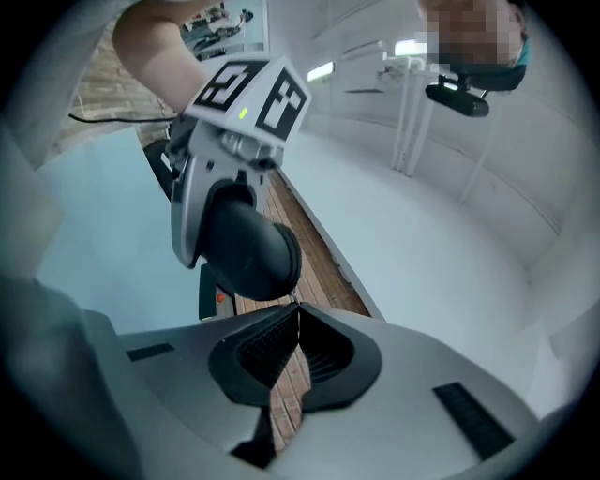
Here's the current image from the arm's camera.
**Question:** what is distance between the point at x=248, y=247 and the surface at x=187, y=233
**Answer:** 65 mm.

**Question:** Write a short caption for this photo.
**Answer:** A fisheye view from a gripper shows a marker-topped handheld device in a bright white room.

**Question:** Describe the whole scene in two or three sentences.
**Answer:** A wide, rounded view from a gripper shows its grey body and black ridged fingers at the bottom. Another grey and black device, topped by a white block with black-and-white square markers, is in front of it near a person's bare arm. Pale surfaces, a strip of wooden floor and white walls surround them, and a person with a blurred face is at the top right.

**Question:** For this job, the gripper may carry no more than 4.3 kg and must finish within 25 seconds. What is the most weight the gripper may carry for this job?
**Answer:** The gripper may carry no more than 4.3 kg.

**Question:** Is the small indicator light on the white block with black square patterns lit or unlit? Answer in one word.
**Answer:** Lit

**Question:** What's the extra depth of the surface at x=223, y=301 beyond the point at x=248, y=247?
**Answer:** 429 mm.

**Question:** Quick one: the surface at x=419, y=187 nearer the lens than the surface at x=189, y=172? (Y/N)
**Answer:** N.

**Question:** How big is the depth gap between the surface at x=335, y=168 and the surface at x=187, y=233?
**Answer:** 1431 mm.

